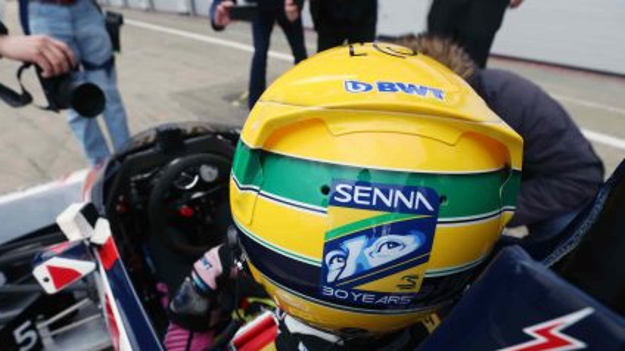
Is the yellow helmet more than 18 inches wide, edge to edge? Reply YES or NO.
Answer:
NO
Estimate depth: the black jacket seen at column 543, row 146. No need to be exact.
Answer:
Approximately 48 inches.
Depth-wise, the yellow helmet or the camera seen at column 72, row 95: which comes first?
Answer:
The yellow helmet, I think.
